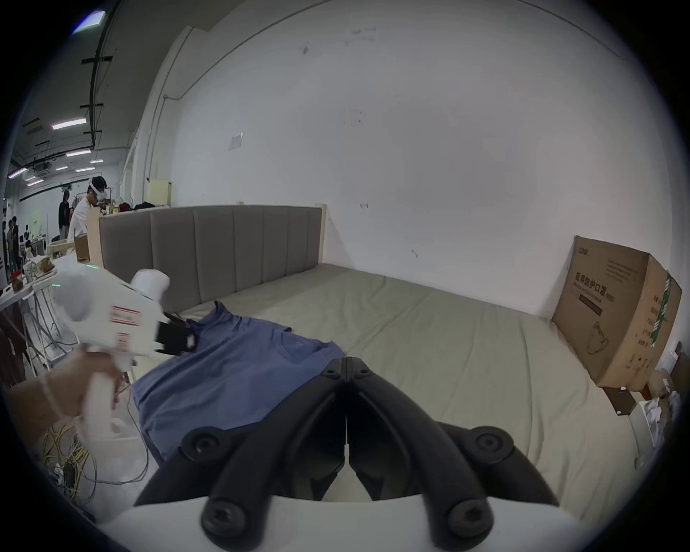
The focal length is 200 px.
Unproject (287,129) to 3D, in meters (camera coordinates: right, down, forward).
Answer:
(-0.420, -1.077, 1.214)

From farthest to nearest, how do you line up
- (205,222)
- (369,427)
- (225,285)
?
(225,285)
(205,222)
(369,427)

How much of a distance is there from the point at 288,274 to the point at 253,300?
1.139 feet

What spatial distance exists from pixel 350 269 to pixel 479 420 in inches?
39.59

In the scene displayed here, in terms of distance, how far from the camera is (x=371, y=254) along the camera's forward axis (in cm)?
117.3

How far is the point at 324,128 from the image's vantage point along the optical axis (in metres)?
1.097

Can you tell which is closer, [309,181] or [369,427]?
[369,427]

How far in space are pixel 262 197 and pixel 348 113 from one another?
892mm

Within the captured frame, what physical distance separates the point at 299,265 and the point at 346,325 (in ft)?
1.926

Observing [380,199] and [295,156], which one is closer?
[380,199]

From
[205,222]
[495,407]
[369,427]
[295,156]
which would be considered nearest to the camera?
[369,427]

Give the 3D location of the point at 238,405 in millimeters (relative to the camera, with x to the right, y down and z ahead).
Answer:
(-199, 241, 297)

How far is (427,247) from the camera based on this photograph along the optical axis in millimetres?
1018

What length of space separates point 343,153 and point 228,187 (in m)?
1.227

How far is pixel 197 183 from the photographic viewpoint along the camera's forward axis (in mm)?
1904

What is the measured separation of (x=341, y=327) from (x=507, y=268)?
0.901m

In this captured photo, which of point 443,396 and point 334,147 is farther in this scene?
point 334,147

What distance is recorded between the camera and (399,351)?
0.513m

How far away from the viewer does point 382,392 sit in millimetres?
74

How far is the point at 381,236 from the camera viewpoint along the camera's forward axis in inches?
44.13

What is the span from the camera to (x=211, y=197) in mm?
1803

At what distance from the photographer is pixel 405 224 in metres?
1.043

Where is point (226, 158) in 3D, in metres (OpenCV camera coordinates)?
(-1.167, -1.158, 1.573)
